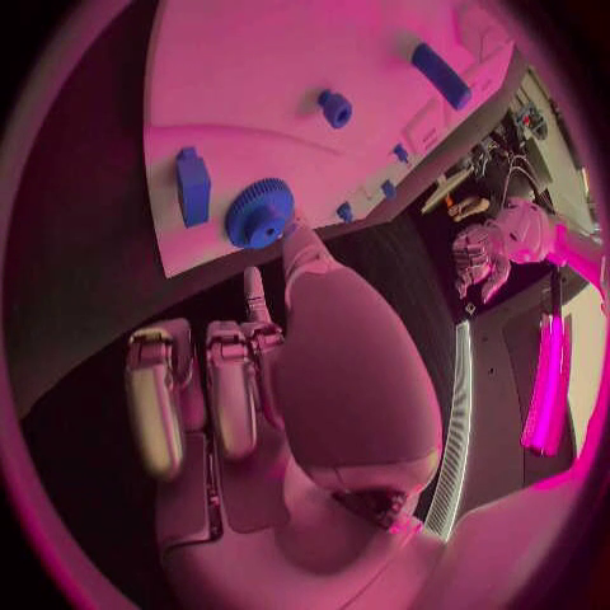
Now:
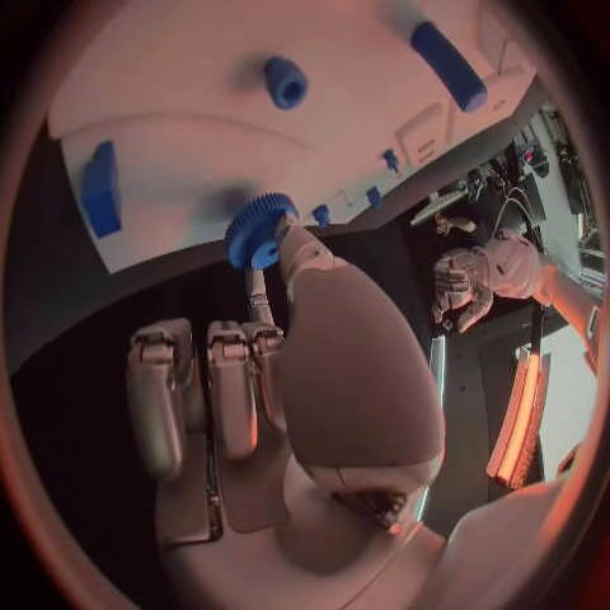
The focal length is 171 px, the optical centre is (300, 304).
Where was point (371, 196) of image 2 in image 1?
[386, 188]
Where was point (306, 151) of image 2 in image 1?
[337, 157]
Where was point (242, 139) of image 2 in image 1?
[293, 150]
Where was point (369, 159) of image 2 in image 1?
[382, 156]
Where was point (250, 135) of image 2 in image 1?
[299, 147]
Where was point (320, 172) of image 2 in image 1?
[346, 172]
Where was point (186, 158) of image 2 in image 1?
[251, 166]
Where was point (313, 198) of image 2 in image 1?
[338, 197]
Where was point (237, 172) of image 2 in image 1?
[285, 178]
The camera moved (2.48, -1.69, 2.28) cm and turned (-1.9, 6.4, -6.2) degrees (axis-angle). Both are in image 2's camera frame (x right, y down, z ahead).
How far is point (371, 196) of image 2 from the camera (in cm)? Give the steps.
Same point in image 1: (386, 188)
Lens distortion: too large to triangulate
Estimated depth ~ 22.8 cm
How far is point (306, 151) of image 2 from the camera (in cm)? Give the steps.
Same point in image 1: (337, 157)
Lens distortion: too large to triangulate
Estimated depth ~ 10.6 cm
